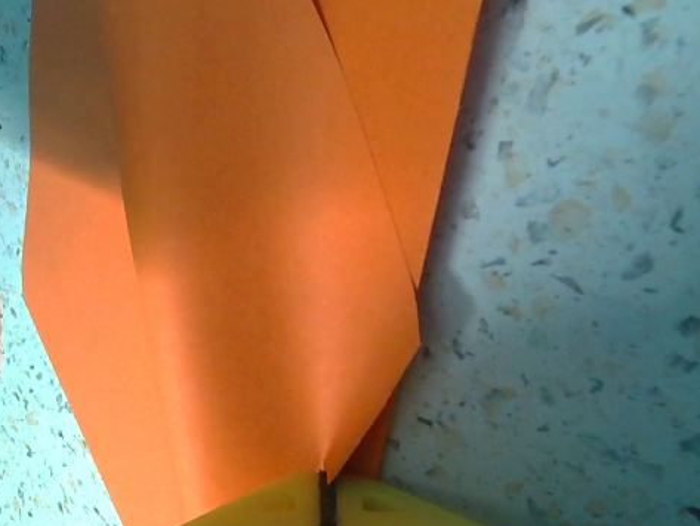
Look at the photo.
Say the depth of the spot at pixel x=421, y=522. Answer: 72 millimetres
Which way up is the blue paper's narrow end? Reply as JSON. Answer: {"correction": "The paper is orange, not blue", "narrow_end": "towards the bottom of the photo"}
what is distance of the paper at x=234, y=224 to the camera Answer: 87 millimetres
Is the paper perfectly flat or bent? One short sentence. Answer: The paper is bent, with overlapping parts.
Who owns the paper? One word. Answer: Unknown
What's the distance to the spot at pixel x=307, y=58 from the camera position? Answer: 77 millimetres
What distance separates the spot at pixel x=175, y=193 from the camera? Answer: 90 millimetres
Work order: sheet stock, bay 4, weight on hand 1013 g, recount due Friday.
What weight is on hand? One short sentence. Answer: The weight on hand is 1013 g.
